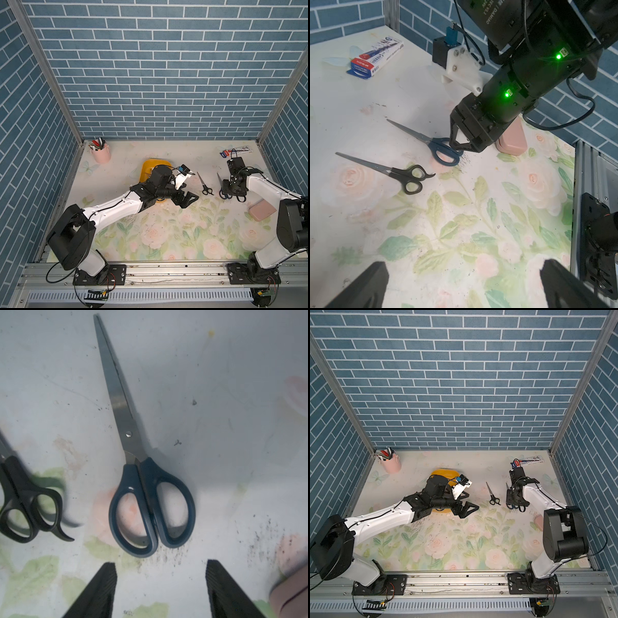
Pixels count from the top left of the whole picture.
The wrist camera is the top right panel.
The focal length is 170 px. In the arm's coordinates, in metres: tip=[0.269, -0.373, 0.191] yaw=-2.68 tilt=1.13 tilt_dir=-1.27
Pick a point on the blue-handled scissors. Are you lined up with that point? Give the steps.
Blue-handled scissors: pixel (439, 152)
Where the gripper would land, going straight down: (422, 284)
Gap right in the picture ≈ 0.002 m
Gap up in the picture ≈ 0.207 m
Picture right, in the arm's axes = (cos(yaw), sin(yaw)) = (cos(-2.68), sin(-2.68)) = (-0.895, -0.445)
Picture up, in the arm's axes = (-sin(yaw), cos(yaw)) = (0.445, -0.895)
Move = gap right × picture right + gap up × picture up = 0.002 × (-0.895, -0.445) + 0.207 × (0.445, -0.895) = (0.090, -0.186) m
Target = tip + move = (0.269, -0.373) + (0.090, -0.186) = (0.359, -0.559) m
Distance to move = √(0.090² + (-0.186)²) = 0.207 m
Lined up (within 0.02 m)? 0.207 ≥ 0.02, so no
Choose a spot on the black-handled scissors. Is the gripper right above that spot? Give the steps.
Black-handled scissors: pixel (407, 176)
Where the gripper would land, going straight down: (422, 284)
Gap right in the picture ≈ -0.047 m
Gap up in the picture ≈ 0.143 m
Picture right, in the arm's axes = (cos(yaw), sin(yaw)) = (cos(-2.68), sin(-2.68)) = (-0.895, -0.445)
Picture up, in the arm's axes = (-sin(yaw), cos(yaw)) = (0.445, -0.895)
Move = gap right × picture right + gap up × picture up = -0.047 × (-0.895, -0.445) + 0.143 × (0.445, -0.895) = (0.106, -0.107) m
Target = tip + move = (0.269, -0.373) + (0.106, -0.107) = (0.375, -0.480) m
Distance to move = √(0.106² + (-0.107)²) = 0.151 m
Lined up (within 0.02 m)? 0.151 ≥ 0.02, so no
